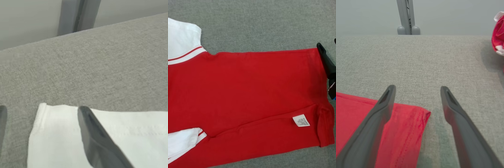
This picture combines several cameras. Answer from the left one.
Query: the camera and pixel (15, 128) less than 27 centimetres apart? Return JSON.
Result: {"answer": true}
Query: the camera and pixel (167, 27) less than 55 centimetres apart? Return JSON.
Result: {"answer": true}
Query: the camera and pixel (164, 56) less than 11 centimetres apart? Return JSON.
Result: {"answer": false}
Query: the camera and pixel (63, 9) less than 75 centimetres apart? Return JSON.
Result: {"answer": true}
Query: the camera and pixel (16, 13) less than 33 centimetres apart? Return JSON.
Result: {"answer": false}
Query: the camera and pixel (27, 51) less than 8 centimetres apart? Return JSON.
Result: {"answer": false}
